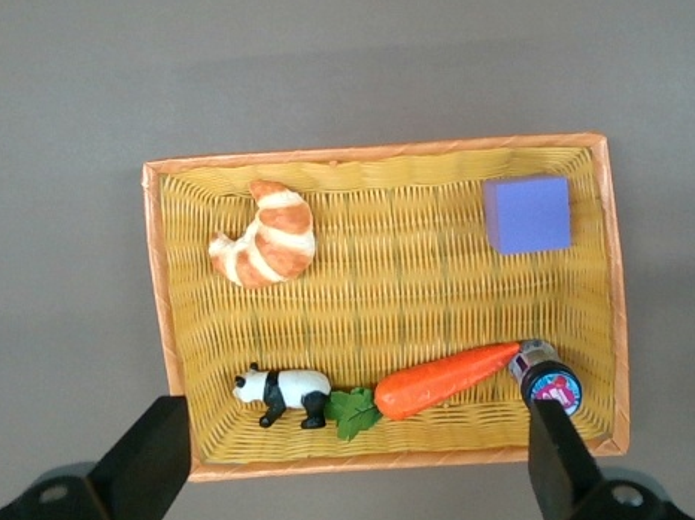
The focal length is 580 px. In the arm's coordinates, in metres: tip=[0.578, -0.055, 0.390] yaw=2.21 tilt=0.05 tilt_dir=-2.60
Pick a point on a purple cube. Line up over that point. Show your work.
Purple cube: pixel (527, 216)
Where the gripper would land: (383, 263)
Error right in the image ≈ 0.123 m
Error up in the image ≈ 0.046 m
Image right, in the arm's axes = (cos(yaw), sin(yaw)) = (cos(2.21), sin(2.21)) = (-0.597, 0.803)
Image up, in the arm's axes = (-sin(yaw), cos(yaw)) = (-0.803, -0.597)
Move = error right × image right + error up × image up = 0.123 × (-0.597, 0.803) + 0.046 × (-0.803, -0.597) = (-0.110, 0.071) m
New position = tip + move = (0.578, -0.055) + (-0.110, 0.071) = (0.468, 0.016) m
Length of the move = √((-0.110)² + 0.071²) = 0.131 m
Lined up before the move (within 0.02 m)? 0.131 ≥ 0.02, so no
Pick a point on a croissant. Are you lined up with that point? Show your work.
Croissant: pixel (269, 237)
Where the gripper would land: (383, 263)
Error right in the image ≈ -0.098 m
Error up in the image ≈ 0.031 m
Image right, in the arm's axes = (cos(yaw), sin(yaw)) = (cos(2.21), sin(2.21)) = (-0.597, 0.803)
Image up, in the arm's axes = (-sin(yaw), cos(yaw)) = (-0.803, -0.597)
Move = error right × image right + error up × image up = -0.098 × (-0.597, 0.803) + 0.031 × (-0.803, -0.597) = (0.034, -0.097) m
New position = tip + move = (0.578, -0.055) + (0.034, -0.097) = (0.612, -0.152) m
Length of the move = √(0.034² + (-0.097)²) = 0.103 m
Lined up (within 0.02 m)? 0.103 ≥ 0.02, so no
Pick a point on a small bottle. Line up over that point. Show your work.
Small bottle: pixel (552, 380)
Where the gripper would land: (383, 263)
Error right in the image ≈ 0.139 m
Error up in the image ≈ -0.088 m
Image right, in the arm's axes = (cos(yaw), sin(yaw)) = (cos(2.21), sin(2.21)) = (-0.597, 0.803)
Image up, in the arm's axes = (-sin(yaw), cos(yaw)) = (-0.803, -0.597)
Move = error right × image right + error up × image up = 0.139 × (-0.597, 0.803) + (-0.088) × (-0.803, -0.597) = (-0.012, 0.164) m
New position = tip + move = (0.578, -0.055) + (-0.012, 0.164) = (0.566, 0.109) m
Length of the move = √((-0.012)² + 0.164²) = 0.164 m
Lined up before the move (within 0.02 m)? 0.164 ≥ 0.02, so no
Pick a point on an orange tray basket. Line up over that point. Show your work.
Orange tray basket: pixel (378, 154)
Where the gripper would land: (383, 263)
Error right in the image ≈ -0.002 m
Error up in the image ≈ 0.100 m
Image right, in the arm's axes = (cos(yaw), sin(yaw)) = (cos(2.21), sin(2.21)) = (-0.597, 0.803)
Image up, in the arm's axes = (-sin(yaw), cos(yaw)) = (-0.803, -0.597)
Move = error right × image right + error up × image up = -0.002 × (-0.597, 0.803) + 0.100 × (-0.803, -0.597) = (-0.079, -0.061) m
New position = tip + move = (0.578, -0.055) + (-0.079, -0.061) = (0.499, -0.116) m
Length of the move = √((-0.079)² + (-0.061)²) = 0.100 m
Lined up before the move (within 0.02 m)? 0.100 ≥ 0.02, so no
